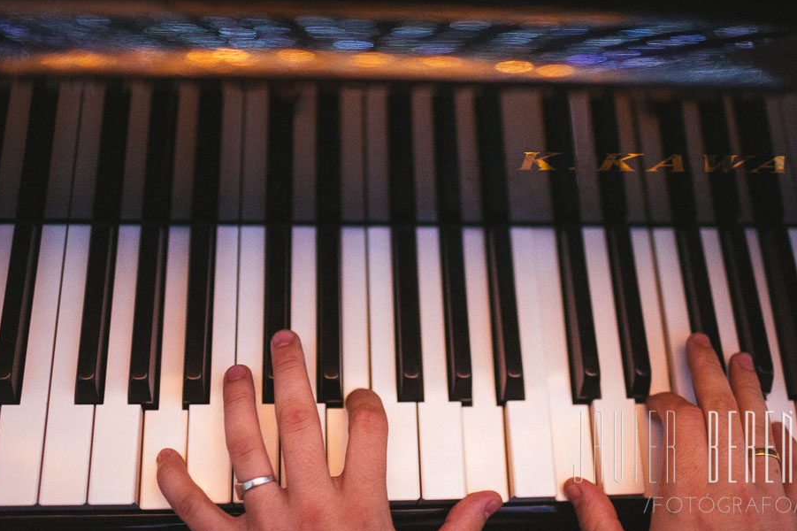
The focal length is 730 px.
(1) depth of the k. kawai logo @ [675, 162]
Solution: approximately 34.9cm
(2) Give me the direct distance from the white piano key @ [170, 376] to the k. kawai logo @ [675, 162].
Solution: approximately 26.4cm
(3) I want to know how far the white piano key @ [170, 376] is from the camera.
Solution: approximately 35.2cm
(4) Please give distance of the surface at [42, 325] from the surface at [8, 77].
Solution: approximately 12.8cm
